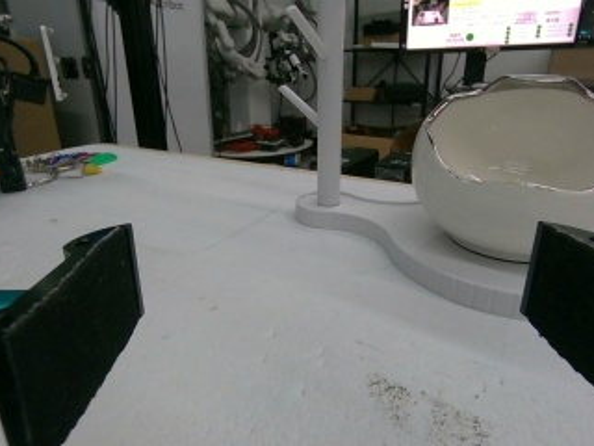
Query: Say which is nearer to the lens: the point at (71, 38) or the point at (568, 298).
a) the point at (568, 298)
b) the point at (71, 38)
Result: a
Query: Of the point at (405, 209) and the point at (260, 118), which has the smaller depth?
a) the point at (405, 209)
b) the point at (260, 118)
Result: a
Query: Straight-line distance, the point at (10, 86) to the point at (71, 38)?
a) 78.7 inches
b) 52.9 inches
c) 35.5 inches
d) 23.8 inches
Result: a
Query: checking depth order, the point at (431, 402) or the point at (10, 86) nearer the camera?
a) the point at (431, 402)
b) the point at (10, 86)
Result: a
